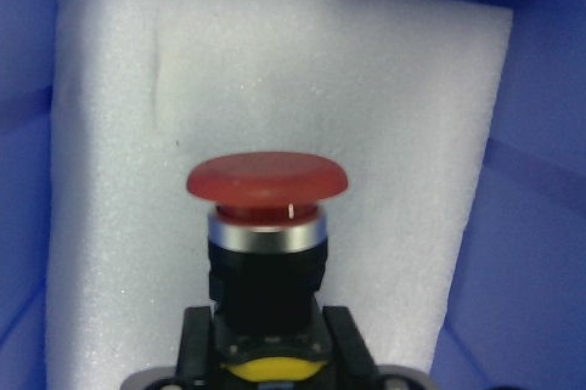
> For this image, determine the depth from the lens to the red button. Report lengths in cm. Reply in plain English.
Roughly 13.9 cm.
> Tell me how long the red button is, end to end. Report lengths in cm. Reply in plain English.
Somewhere around 4.1 cm.
